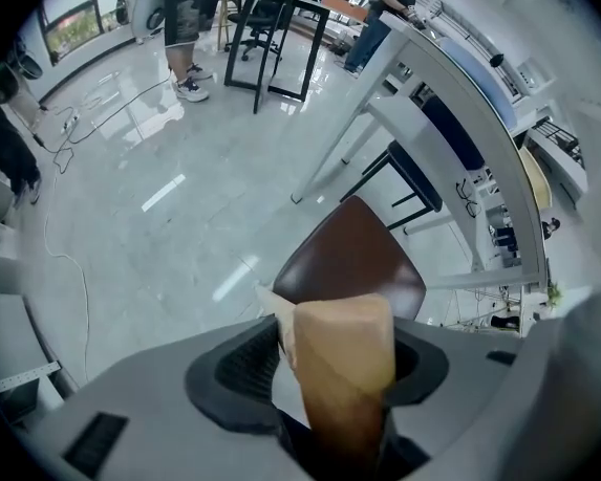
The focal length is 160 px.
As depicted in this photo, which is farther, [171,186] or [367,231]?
[171,186]

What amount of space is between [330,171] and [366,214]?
26.11 inches

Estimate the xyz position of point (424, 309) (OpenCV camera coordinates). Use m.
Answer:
(0.916, 0.531, 0.934)

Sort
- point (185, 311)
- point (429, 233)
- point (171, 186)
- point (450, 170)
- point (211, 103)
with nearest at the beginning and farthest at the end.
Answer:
point (450, 170) < point (185, 311) < point (171, 186) < point (211, 103) < point (429, 233)

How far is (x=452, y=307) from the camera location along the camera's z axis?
1.04m

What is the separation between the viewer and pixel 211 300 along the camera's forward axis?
0.62m

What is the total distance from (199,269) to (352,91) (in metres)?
0.82

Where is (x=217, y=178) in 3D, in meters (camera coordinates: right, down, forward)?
(-0.426, -0.311, 0.737)

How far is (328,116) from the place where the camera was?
1080mm

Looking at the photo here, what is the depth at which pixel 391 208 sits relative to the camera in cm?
103.2

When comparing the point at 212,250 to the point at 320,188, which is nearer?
the point at 212,250

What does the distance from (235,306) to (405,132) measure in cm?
87.1

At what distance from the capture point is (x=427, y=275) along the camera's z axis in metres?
1.01

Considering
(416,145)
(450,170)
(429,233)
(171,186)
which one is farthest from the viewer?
(429,233)

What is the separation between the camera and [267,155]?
2.764 ft

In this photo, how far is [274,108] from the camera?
0.95 metres

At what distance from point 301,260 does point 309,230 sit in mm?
504

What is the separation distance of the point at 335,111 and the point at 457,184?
1.24 m

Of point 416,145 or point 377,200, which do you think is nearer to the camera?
point 416,145

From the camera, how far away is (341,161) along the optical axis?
0.99 m

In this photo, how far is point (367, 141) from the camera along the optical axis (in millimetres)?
1141

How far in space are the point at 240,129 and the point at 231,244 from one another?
720mm

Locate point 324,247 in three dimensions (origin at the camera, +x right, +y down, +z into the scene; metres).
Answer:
(0.052, 0.016, 0.339)
